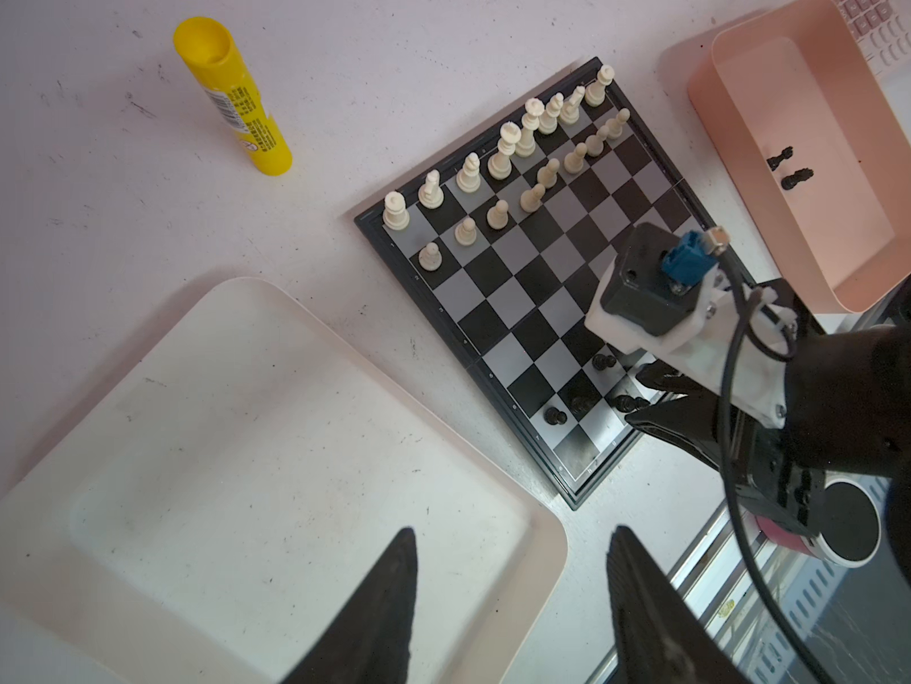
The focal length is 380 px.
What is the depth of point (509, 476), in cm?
27.1
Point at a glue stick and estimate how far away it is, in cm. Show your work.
Location: (238, 100)
Opposite edges: (217, 108), (255, 82)
Size in pixels = √((255 - 217)² + (108 - 82)²) = 46 px
Actual size ≈ 2.4 cm
Depth = focal length × actual size / size in pixels = 380 × 2.4 / 46 = 19.8 cm
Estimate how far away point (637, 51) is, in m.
0.37
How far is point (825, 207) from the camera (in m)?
0.40
